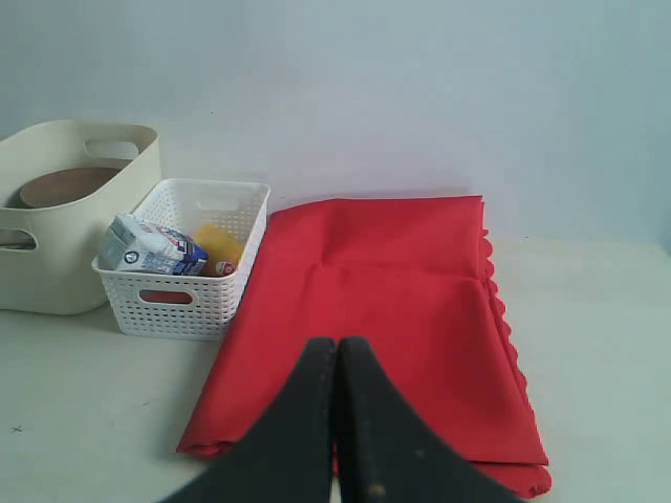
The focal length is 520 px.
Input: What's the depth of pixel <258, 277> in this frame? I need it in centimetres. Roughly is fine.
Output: Roughly 60 cm
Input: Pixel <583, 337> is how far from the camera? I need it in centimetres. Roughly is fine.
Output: Roughly 58 cm
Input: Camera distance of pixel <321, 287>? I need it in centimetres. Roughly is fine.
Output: Roughly 61 cm
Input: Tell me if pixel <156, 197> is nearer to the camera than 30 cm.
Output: No
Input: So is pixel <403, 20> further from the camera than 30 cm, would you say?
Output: Yes
